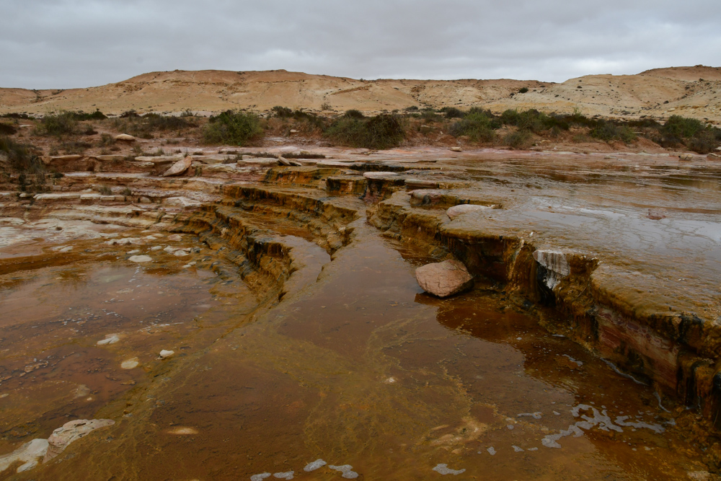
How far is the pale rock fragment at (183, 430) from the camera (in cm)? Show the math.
Opposite edges: (168, 431), (197, 431)
Real span ≈ 18.5 cm
Span in pixels = 197 - 168 = 29 px
Focal length ≈ 390 px
Depth = focal length · real span / span in pixels = 390 · 18.5 / 29 = 248.8 cm
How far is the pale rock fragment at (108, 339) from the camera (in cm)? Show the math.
Opposite edges: (96, 342), (119, 337)
Real span ≈ 27.6 cm
Span in pixels = √((119 - 96)² + (342 - 337)²) = 24 px
Depth = focal length · real span / span in pixels = 390 · 27.6 / 24 = 448.5 cm
